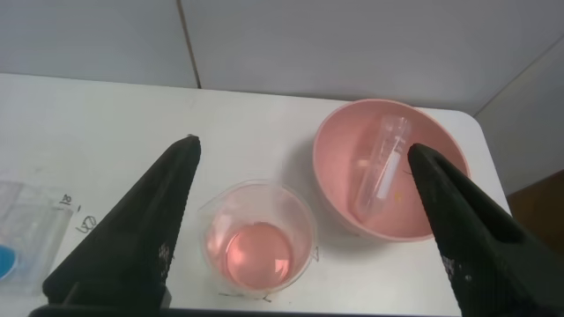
Question: Suppose the robot wants the emptied test tube to leave its view as fast as possible. Should it rotate the camera left or right?
Answer: left

Question: To blur out the emptied test tube for privacy, which half of the image can stay sharp, left or right?
Answer: left

